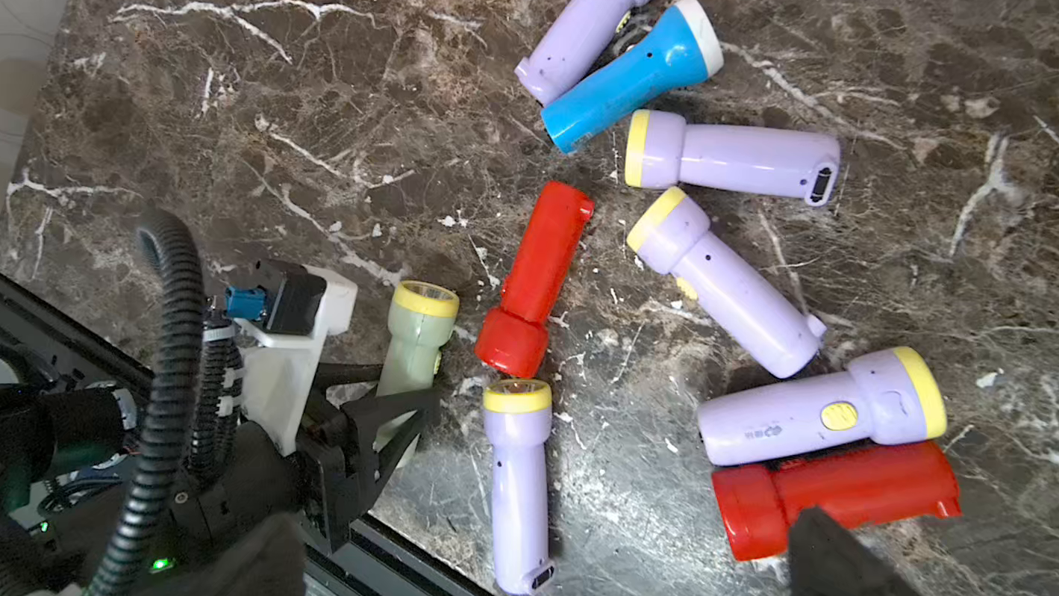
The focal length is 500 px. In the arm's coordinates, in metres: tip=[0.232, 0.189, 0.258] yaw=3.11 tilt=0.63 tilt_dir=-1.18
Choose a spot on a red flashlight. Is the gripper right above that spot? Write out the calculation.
Red flashlight: pixel (510, 349)
Where the gripper would land: (652, 377)
Offset right in the picture ≈ -0.085 m
Offset up in the picture ≈ 0.017 m
Picture right, in the arm's axes = (cos(yaw), sin(yaw)) = (cos(3.11), sin(3.11)) = (-1.000, 0.032)
Picture up, in the arm's axes = (-sin(yaw), cos(yaw)) = (-0.032, -1.000)
Move = offset right * picture right + offset up * picture up = -0.085 * (-1.000, 0.032) + 0.017 * (-0.032, -1.000) = (0.084, -0.020) m
Goal = tip + move = (0.232, 0.189) + (0.084, -0.020) = (0.316, 0.169) m
Length of the move = sqrt(0.084^2 + (-0.020)^2) = 0.086 m
Lined up (within 0.02 m)? 0.086 >= 0.02, so no
